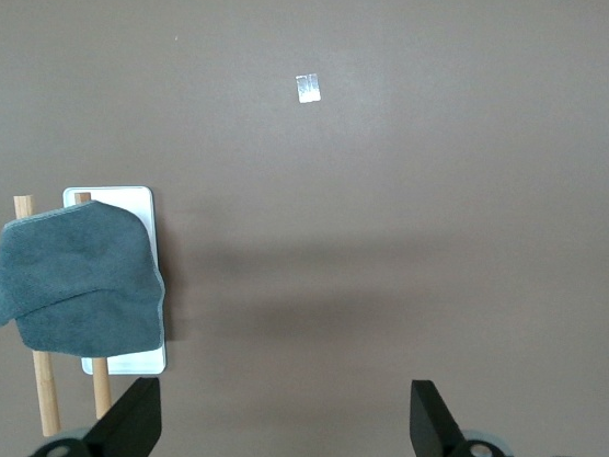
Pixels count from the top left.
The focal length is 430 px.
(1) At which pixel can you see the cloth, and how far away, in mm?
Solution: x=76, y=282, 403mm
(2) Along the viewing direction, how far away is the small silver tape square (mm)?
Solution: 489
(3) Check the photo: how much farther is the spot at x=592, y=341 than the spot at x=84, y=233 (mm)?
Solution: 121
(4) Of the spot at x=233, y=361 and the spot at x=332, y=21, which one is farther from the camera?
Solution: spot at x=233, y=361
